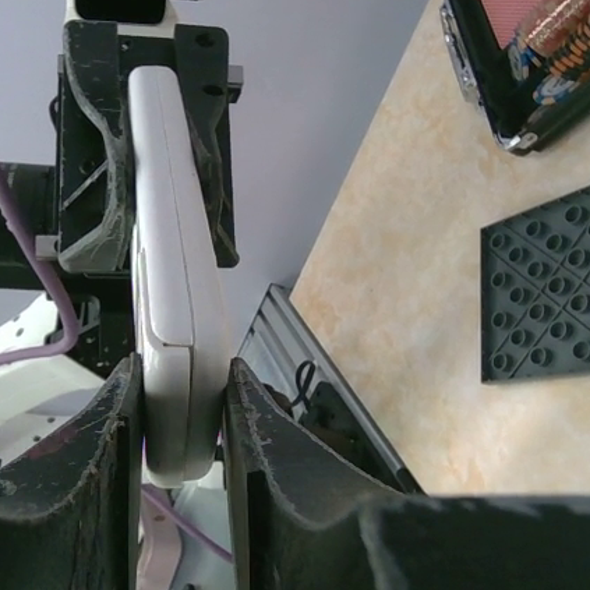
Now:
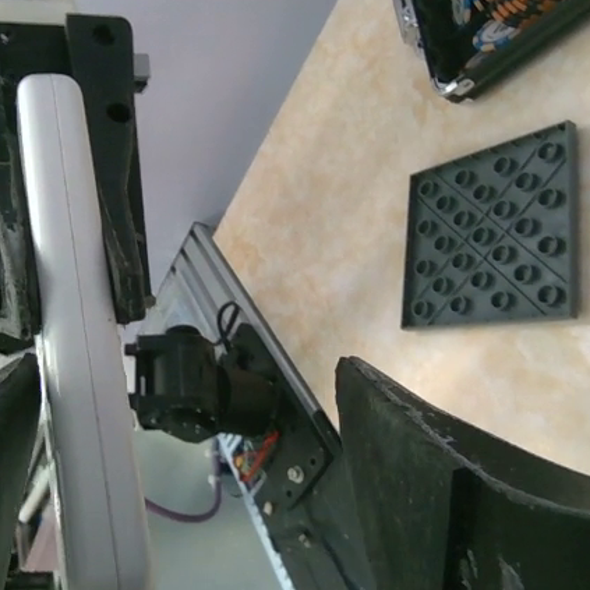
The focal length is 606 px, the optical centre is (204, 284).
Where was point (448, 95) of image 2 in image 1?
[512, 149]
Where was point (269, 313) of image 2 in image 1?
[348, 371]
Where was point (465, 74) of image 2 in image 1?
[527, 128]
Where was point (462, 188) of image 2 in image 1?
[534, 239]
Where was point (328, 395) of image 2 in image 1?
[412, 452]
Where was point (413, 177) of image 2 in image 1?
[483, 231]
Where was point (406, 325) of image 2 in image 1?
[487, 379]
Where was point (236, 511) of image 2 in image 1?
hidden
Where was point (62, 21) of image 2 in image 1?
moved
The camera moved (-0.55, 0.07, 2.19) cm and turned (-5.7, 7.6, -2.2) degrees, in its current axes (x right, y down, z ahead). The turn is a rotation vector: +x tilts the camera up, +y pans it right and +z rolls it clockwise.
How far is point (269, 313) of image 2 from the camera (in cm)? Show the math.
In image 1: (348, 371)
Lens distortion: small
Corrected for the turn = (348, 371) rotated by (5.7, -7.6, 2.2) degrees = (262, 313)
Parallax in x = 262 - 269 = -7 px, too small to triangulate
Estimated depth ≈ 63.1 cm
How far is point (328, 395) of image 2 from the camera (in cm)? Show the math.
In image 1: (412, 452)
Lens distortion: small
Corrected for the turn = (412, 452) rotated by (5.7, -7.6, 2.2) degrees = (317, 390)
Parallax in x = 317 - 328 = -11 px
Pixels from centre = 317 - 204 = 113 px
Depth = (focal length · move right - pixels from centre · move ahead) / parallax = (606 · (-0.55) - 113 · 2.19) / (-11) = (-333.3 - 247.47) / (-11) = -580.77 / (-11) = 52.8 cm
